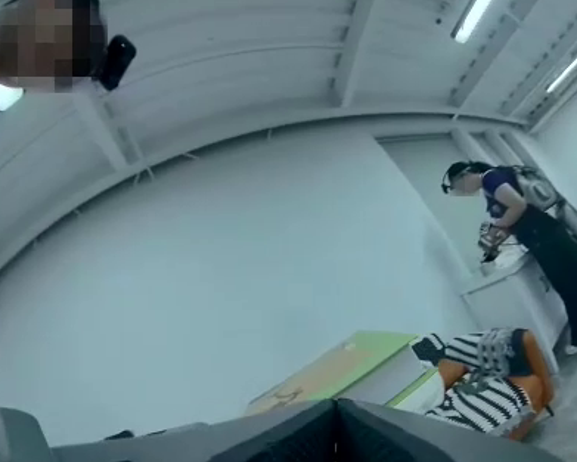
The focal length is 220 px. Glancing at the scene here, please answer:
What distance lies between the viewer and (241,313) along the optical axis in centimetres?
128.9

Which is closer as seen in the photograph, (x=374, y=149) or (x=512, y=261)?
(x=512, y=261)

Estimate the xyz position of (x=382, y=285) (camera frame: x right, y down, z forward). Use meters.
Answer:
(0.637, 0.357, 1.381)

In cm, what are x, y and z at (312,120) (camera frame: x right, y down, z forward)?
(19.6, -108.5, 215.9)

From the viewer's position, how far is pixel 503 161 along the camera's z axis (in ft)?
8.69

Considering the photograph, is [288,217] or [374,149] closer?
[288,217]

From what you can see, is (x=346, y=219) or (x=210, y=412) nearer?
(x=210, y=412)

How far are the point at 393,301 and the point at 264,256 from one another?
920 mm

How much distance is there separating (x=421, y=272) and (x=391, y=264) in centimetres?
25.1

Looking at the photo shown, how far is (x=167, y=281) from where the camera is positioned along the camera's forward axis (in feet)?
4.59

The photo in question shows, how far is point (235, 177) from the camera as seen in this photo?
1.84 metres

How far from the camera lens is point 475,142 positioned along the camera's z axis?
2518 millimetres

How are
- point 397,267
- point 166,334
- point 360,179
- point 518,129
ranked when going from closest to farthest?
1. point 166,334
2. point 397,267
3. point 360,179
4. point 518,129

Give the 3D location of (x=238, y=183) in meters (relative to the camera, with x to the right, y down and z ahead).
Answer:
(-0.393, -0.373, 1.810)

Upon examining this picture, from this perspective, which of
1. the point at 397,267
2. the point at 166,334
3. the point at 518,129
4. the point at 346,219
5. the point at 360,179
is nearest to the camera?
the point at 166,334

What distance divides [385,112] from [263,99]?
1.33 meters

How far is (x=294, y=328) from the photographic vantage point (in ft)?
4.06

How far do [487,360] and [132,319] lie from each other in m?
2.10

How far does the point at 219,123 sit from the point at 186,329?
162.3 cm

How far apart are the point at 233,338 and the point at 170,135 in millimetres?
1697

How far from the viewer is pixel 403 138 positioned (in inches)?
100.47

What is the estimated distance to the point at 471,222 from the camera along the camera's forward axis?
1.96 metres

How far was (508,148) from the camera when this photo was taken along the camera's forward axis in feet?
8.43
